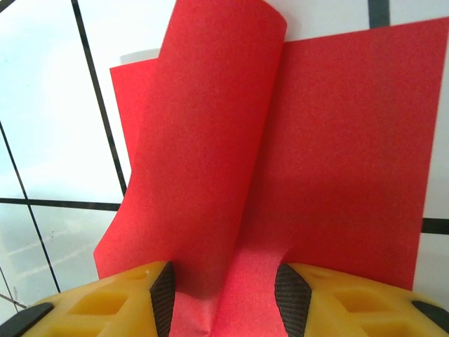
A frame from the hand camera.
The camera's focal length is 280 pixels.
the red sheet at (335, 200) lateral side = right
the red sheet at (335, 200) up/down from approach axis (gripper frame) (m; count up as positive) = +0.032
